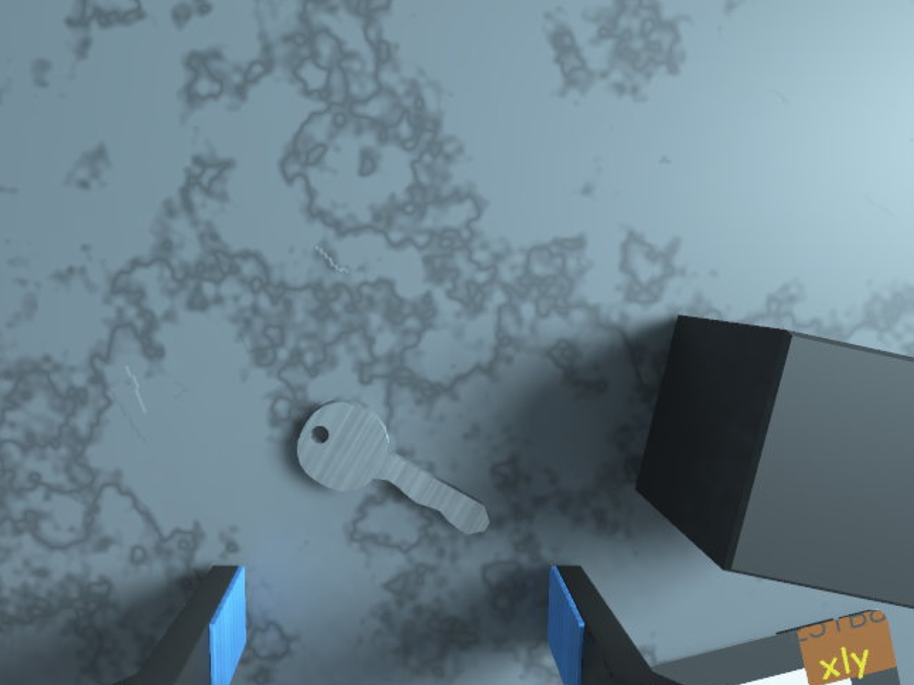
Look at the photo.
Query: How far are the fingers' ends from the key? (in cm) Leave out the unit.
Result: 3.5
Query: sideways + vertical offset from gripper axis to the cube
(in cm)
Result: right 6.4; up 4.7
Query: Straight-line distance, gripper fingertips to the surface at (176,140)? (in cm) Leave out the unit.
Result: 11.4
Query: I need to line up with the surface at (207,71). How far sideways? (in cm)
Result: left 4.0
Query: please estimate depth for the cube
(in cm) Leave out the unit.
Result: 10.1
Query: wrist camera vertical offset from the tool axis to the surface at (207,71)
(in cm)
Result: up 11.8
